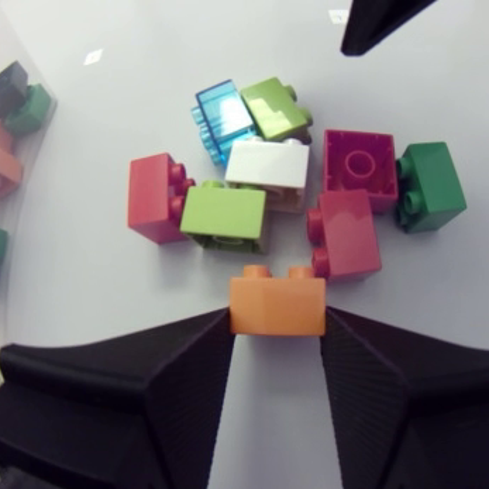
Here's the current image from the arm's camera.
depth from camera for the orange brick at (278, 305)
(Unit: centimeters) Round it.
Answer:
10 centimeters.
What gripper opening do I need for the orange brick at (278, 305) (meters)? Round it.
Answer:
About 0.02 meters.
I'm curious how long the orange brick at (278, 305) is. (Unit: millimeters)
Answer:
32 millimeters or so.
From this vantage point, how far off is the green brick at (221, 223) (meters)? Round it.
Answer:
About 0.12 meters from the camera.
